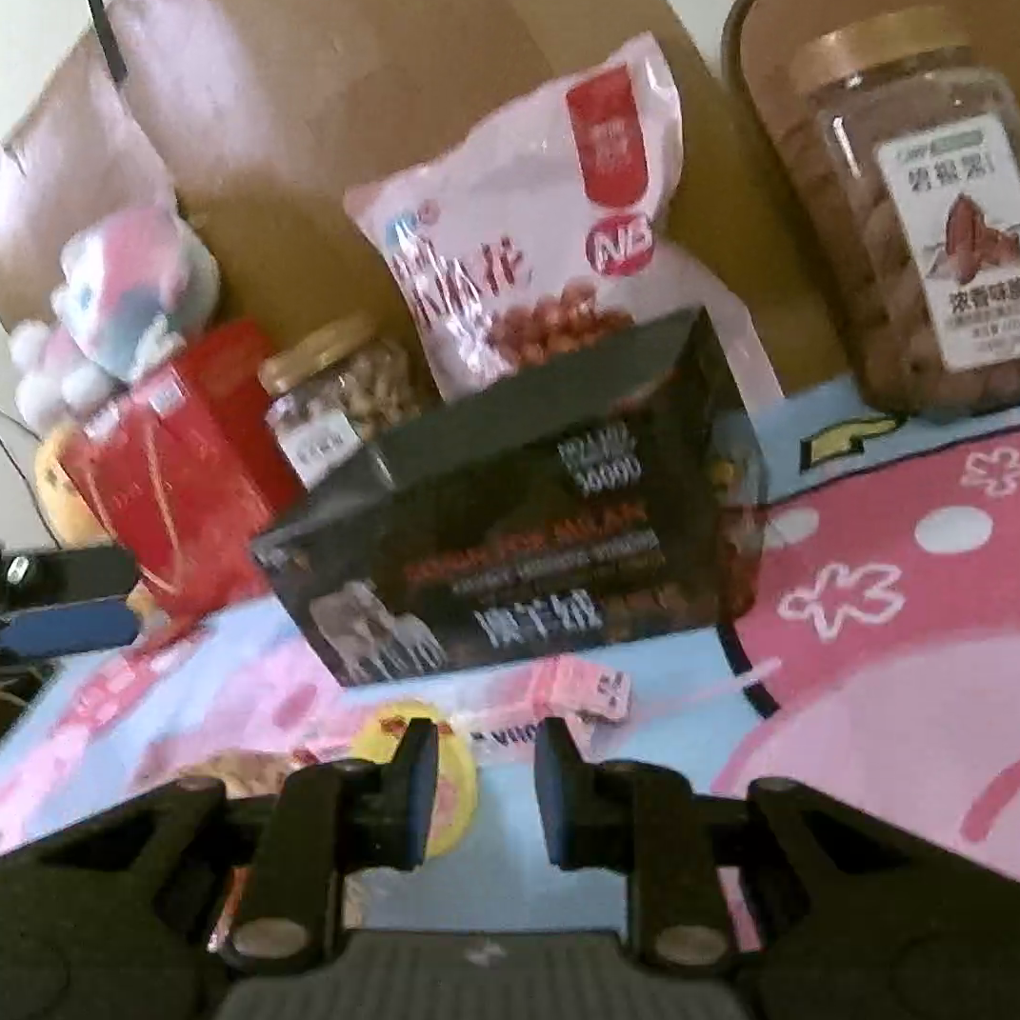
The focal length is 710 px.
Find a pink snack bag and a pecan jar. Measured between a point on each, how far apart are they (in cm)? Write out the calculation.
Pink snack bag: pixel (523, 245), depth ≈ 37.6 cm
Pecan jar: pixel (343, 387), depth ≈ 43.1 cm
Difference across the image ≈ 13.1 cm
Depth difference = 43.1 - 37.6 = 5.5 cm
Distance = sqrt(difference across the image^2 + depth difference^2) = sqrt(13.1^2 + 5.5^2) = 14.2 cm
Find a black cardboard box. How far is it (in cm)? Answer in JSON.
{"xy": [554, 511], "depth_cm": 22.9}
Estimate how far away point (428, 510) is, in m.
0.249
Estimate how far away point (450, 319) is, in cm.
41.5
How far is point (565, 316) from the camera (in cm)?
37.1
